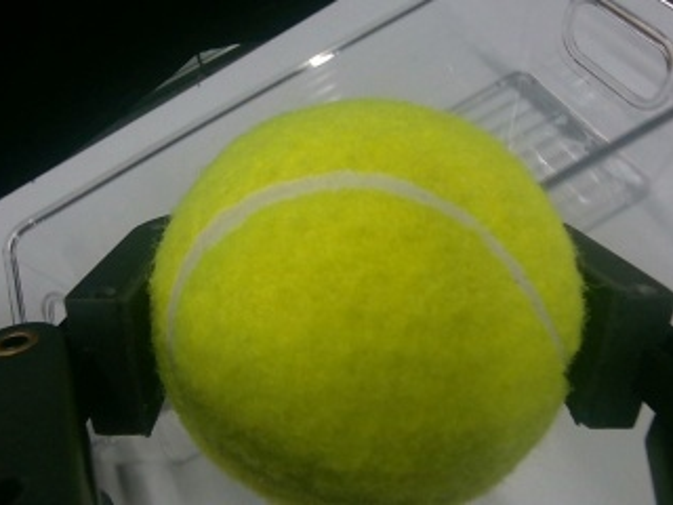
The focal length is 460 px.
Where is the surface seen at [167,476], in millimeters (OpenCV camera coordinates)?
(-75, 99, 199)

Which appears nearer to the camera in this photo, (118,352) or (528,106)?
(118,352)

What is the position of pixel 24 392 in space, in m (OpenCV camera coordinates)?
(-0.041, 0.018, 0.058)

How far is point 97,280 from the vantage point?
74 mm

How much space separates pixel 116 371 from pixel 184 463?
5.96 inches

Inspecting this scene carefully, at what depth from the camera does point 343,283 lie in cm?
5.9

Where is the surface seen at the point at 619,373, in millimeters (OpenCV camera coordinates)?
(47, 20, 77)

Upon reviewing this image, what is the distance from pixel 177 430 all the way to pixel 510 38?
27.6 cm

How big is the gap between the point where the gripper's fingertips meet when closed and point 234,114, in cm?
14.4

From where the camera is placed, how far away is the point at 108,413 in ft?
0.24

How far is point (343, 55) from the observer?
29.0cm

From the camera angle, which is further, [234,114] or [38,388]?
[234,114]

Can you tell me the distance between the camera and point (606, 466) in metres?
0.17

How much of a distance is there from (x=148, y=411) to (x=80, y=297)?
0.075 feet

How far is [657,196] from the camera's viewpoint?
21.1 centimetres

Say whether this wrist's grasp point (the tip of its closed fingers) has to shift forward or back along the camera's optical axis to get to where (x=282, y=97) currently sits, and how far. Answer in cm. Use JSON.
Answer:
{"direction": "forward", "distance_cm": 14.5}

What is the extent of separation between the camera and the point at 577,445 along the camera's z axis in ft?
0.57

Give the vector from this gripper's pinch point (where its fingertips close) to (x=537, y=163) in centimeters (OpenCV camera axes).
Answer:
(9.5, -5.0, 11.6)

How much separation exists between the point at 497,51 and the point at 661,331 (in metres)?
0.23

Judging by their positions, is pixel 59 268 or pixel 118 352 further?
pixel 59 268

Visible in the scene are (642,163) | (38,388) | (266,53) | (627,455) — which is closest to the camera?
(38,388)

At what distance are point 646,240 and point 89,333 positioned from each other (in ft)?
0.72

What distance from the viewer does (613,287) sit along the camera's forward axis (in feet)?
0.25

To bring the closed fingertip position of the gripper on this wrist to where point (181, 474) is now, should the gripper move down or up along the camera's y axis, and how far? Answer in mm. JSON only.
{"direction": "down", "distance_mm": 92}

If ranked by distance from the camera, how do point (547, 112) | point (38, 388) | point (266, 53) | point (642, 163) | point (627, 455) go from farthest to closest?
1. point (266, 53)
2. point (547, 112)
3. point (642, 163)
4. point (627, 455)
5. point (38, 388)

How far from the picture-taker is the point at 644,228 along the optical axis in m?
0.21

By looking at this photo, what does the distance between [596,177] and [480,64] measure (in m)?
0.10
